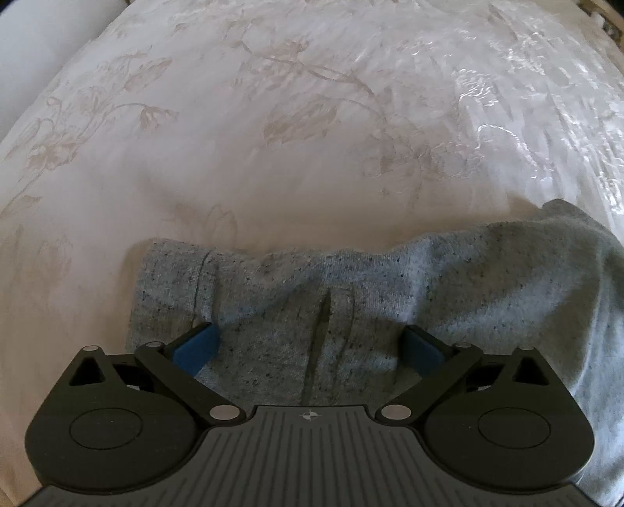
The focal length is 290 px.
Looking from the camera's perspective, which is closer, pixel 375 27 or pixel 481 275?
pixel 481 275

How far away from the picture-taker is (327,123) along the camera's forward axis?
0.595 feet

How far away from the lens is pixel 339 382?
122 millimetres

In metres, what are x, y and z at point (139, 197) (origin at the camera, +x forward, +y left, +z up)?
(0.169, 0.116, 0.043)

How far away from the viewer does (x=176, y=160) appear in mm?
177

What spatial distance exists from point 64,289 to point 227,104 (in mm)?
183

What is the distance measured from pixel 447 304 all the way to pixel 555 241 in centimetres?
9.1

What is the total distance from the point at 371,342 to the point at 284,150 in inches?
4.96

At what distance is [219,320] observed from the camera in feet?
0.412

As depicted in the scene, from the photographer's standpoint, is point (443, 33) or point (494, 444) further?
point (443, 33)

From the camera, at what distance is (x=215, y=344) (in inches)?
4.81

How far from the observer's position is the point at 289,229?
0.157 m

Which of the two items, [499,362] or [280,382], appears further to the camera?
[280,382]

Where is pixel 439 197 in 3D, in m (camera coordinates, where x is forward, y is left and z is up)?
(0.162, -0.078, 0.039)

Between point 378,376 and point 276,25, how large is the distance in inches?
13.12

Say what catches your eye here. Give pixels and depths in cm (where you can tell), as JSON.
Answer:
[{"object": "pale wall", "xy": [35, 46]}, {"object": "white embroidered bedspread", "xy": [312, 136], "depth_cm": 17.8}]

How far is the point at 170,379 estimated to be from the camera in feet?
0.232

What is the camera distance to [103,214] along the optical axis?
166mm
